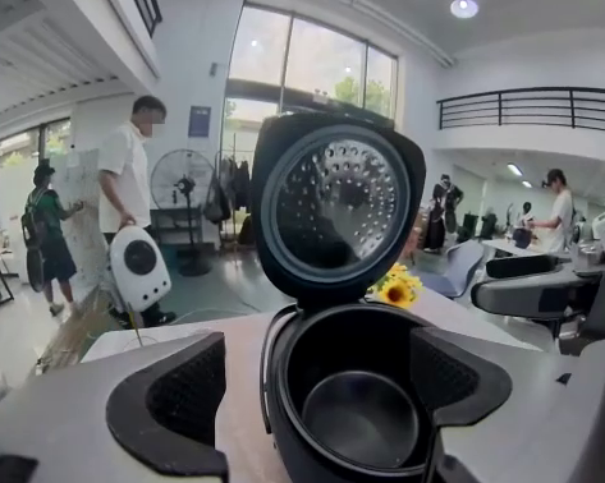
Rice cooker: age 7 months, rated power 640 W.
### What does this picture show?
An open rice cooker sits on a table between two dark gripper jaws, in a bright, high-ceilinged room with a few people in the background.

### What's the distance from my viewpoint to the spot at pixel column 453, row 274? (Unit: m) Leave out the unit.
1.32

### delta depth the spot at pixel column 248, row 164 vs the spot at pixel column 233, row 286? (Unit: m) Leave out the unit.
0.70

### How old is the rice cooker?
The rice cooker is 7 months old.

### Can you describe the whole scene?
In the foreground, an empty rice cooker stands open on a table between the gripper's jaws, with yellow flowers just behind it. Behind the table is a bright room with tall windows, a large standing fan and a railed upper level. Several people are around the room, including one in a white shirt carrying a white object on the left.

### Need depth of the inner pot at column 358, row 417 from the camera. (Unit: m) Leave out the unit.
0.25

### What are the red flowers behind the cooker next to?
The flowers are yellow, not red, and they are next to the open cooker on the table.

